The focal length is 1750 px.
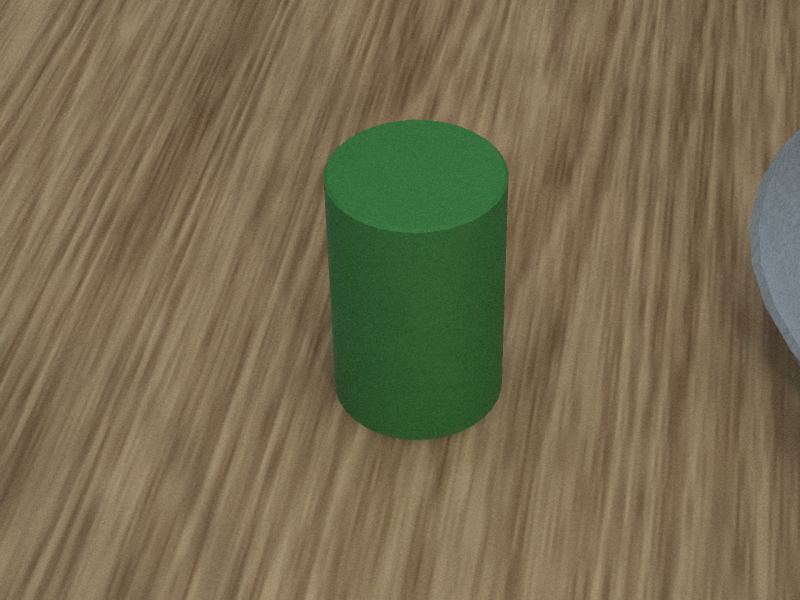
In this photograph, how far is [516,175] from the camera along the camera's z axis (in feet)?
2.196

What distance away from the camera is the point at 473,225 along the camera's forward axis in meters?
0.512

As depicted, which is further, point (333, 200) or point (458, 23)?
point (458, 23)

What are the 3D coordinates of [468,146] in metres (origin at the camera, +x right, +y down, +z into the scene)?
(0.021, -0.047, 0.536)

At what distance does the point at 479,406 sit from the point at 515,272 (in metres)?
0.077

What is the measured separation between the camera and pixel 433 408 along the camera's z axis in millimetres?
555

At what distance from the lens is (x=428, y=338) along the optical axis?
1.755 feet

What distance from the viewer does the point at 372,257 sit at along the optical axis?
51.8cm

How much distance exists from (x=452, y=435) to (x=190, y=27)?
267 millimetres

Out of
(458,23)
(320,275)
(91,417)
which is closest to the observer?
(91,417)

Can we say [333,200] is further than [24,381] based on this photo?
No

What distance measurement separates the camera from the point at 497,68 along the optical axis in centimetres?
72.4

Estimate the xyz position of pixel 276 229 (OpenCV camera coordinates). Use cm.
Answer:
(-4.6, -2.6, 64.7)

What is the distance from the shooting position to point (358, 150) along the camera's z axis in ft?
1.758

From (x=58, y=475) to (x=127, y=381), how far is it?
0.150ft

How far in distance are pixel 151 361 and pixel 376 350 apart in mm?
93

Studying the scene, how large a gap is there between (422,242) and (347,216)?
2.4 cm

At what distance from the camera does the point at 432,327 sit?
0.532 meters

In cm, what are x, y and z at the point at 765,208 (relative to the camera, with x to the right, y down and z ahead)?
(12.1, -3.0, 58.2)

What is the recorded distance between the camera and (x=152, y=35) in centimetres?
74.7

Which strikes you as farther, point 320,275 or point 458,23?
point 458,23

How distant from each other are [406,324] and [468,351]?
25 millimetres

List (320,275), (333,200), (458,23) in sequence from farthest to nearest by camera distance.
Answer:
(458,23)
(320,275)
(333,200)
